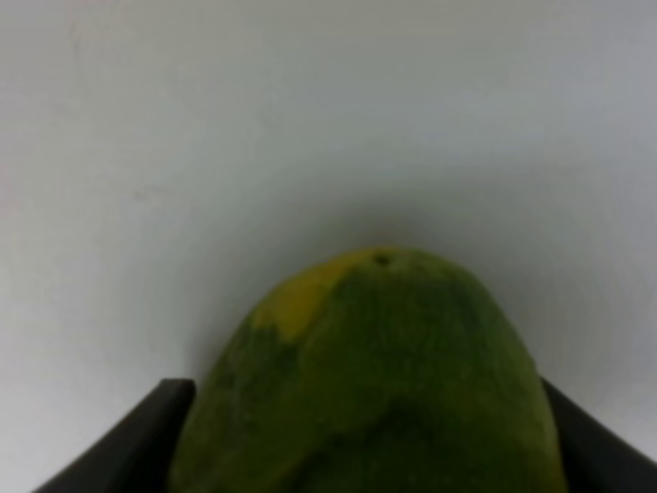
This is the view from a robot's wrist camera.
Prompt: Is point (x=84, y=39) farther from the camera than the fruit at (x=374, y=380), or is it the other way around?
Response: point (x=84, y=39)

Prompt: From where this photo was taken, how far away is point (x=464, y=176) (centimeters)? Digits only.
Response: 13.0

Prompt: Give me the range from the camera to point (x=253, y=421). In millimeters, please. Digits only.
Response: 85

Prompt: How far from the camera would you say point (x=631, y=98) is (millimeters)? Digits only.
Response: 126

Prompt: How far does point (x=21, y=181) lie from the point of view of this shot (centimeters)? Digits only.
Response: 13.4

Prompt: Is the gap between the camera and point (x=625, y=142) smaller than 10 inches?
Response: Yes.

